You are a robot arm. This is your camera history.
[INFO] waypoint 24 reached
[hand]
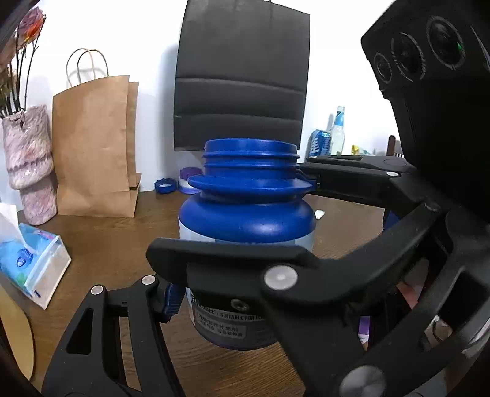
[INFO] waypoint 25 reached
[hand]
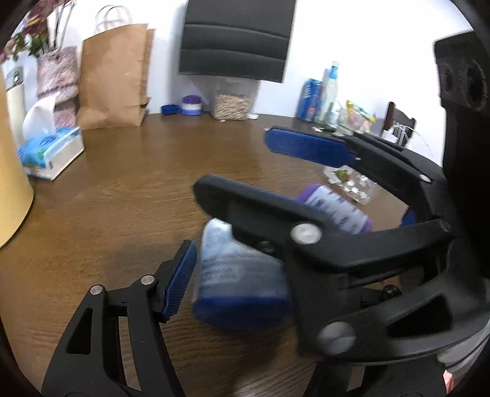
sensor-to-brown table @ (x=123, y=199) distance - 19.4 centimeters.
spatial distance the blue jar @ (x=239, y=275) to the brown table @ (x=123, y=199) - 18.4 centimeters.
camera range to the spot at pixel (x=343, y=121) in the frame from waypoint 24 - 55.1 centimeters.
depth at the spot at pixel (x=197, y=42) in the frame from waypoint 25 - 29.3 centimeters.
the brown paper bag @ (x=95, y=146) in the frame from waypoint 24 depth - 24.9 centimeters.
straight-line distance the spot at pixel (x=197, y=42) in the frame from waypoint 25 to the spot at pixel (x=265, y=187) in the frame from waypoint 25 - 34.0 centimeters.
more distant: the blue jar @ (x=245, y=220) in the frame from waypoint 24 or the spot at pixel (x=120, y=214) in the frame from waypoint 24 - The spot at pixel (x=120, y=214) in the frame from waypoint 24.
